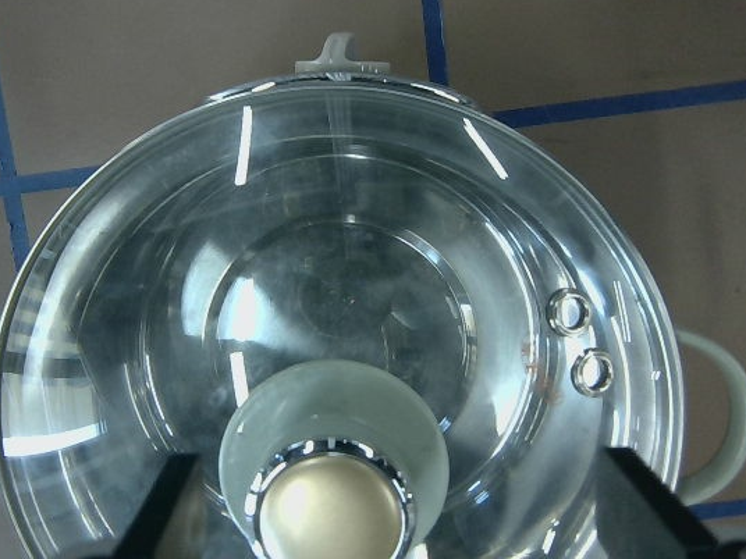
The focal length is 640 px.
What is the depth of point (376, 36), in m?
0.340
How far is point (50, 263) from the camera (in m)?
0.218
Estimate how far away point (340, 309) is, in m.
0.276
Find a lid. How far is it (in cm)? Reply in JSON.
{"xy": [525, 295], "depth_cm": 24.8}
